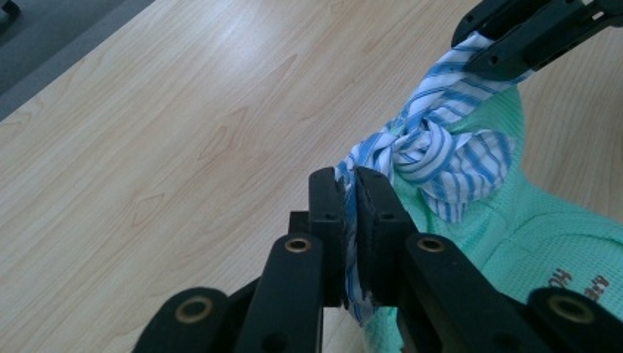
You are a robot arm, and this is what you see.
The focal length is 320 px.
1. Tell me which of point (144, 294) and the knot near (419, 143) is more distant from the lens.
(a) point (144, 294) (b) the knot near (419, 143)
a
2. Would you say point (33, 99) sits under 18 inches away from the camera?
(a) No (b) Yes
b
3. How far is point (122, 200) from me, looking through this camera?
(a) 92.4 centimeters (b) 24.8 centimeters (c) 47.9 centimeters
b
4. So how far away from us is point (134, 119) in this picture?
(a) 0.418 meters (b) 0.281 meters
b
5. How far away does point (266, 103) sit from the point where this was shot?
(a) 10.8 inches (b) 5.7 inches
a
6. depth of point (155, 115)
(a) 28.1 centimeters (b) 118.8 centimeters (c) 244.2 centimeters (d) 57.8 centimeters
a
